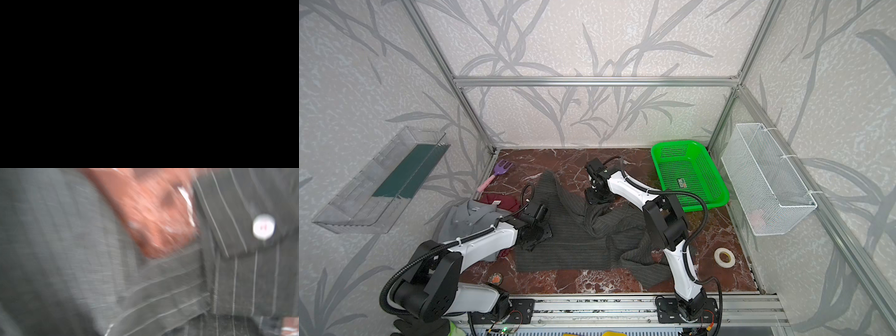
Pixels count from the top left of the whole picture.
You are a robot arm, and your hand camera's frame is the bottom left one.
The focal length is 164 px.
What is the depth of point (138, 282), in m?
0.14
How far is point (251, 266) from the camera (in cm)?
11.1
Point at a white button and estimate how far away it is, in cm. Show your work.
Location: (263, 227)
Opposite edges: (263, 214), (263, 241)
Size in pixels = 241 - 214 = 27 px
Actual size: about 1.7 cm
Distance = focal length * actual size / size in pixels = 164 * 1.7 / 27 = 10.3 cm
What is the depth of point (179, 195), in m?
0.13
